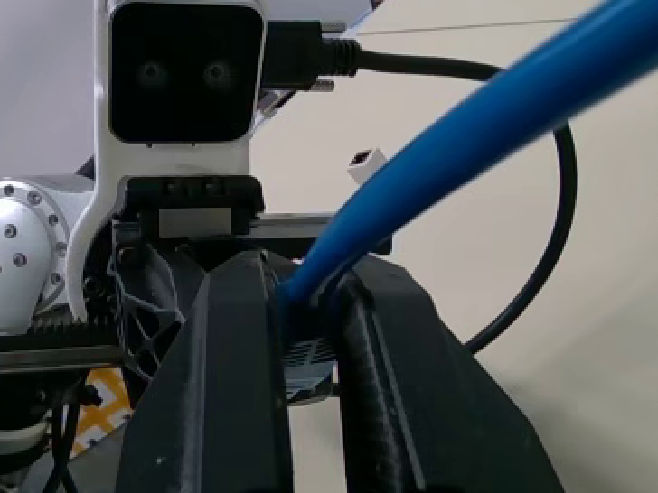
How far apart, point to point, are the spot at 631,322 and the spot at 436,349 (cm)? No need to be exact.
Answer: ~23 cm
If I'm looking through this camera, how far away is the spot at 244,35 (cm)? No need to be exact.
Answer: ~18 cm
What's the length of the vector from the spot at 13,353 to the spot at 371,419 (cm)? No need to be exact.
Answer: ~14 cm
